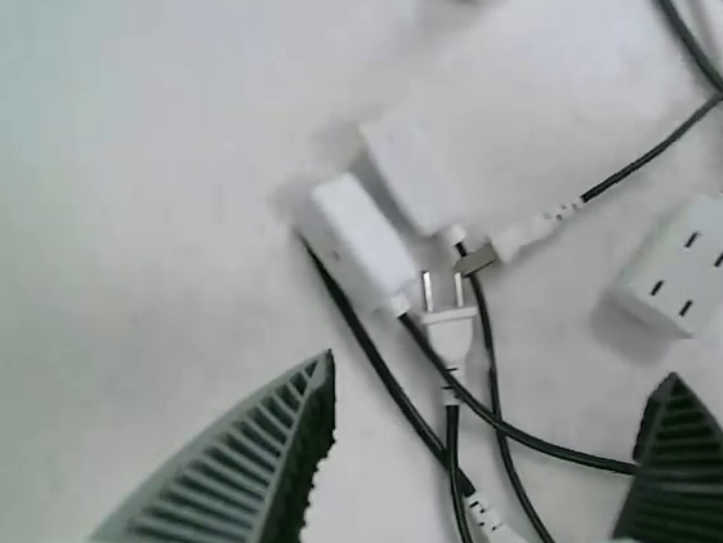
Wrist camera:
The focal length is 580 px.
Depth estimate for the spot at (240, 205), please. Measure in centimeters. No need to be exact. Relative to the camera, the spot at (240, 205) sits at a depth of 22 cm.
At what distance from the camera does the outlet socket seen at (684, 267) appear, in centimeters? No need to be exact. Relative to the camera, the outlet socket seen at (684, 267) sits at a depth of 20 cm.
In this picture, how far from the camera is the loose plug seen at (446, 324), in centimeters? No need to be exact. From the viewpoint of this photo, the loose plug seen at (446, 324) is 21 cm away.
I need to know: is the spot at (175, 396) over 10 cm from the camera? Yep
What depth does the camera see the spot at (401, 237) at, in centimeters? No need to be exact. The depth of the spot at (401, 237) is 22 cm.
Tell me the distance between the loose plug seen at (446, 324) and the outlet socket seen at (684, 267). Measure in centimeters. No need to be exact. distance from the loose plug seen at (446, 324) to the outlet socket seen at (684, 267) is roughly 8 cm
